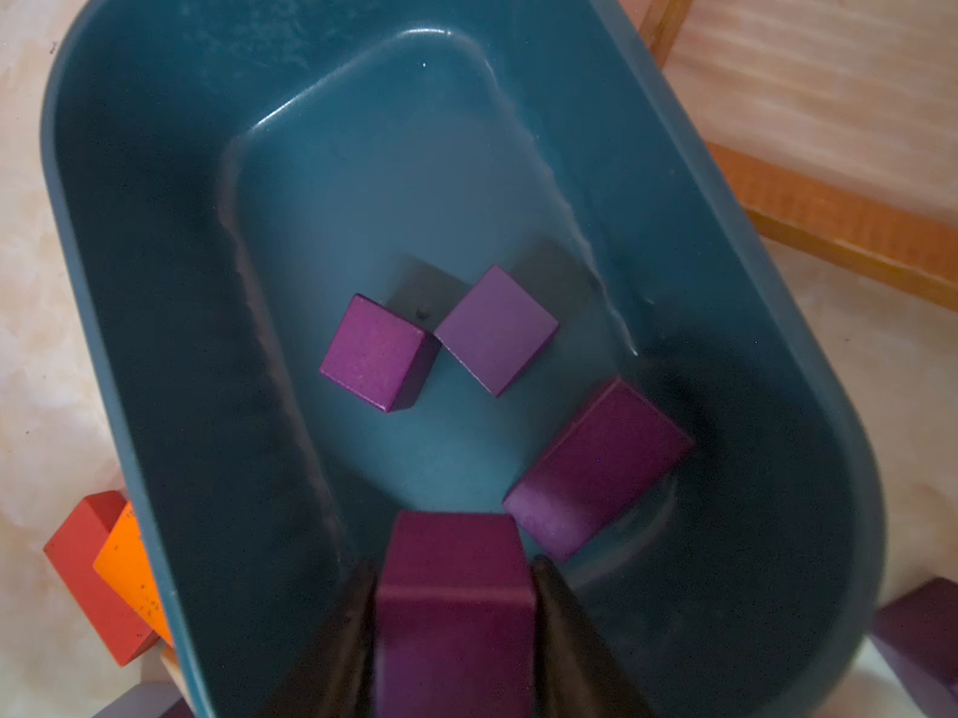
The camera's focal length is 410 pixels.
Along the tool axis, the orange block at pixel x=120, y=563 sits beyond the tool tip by 3.8 cm.
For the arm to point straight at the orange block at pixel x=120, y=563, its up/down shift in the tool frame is 4.4 cm down.
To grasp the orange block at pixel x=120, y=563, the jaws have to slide left.
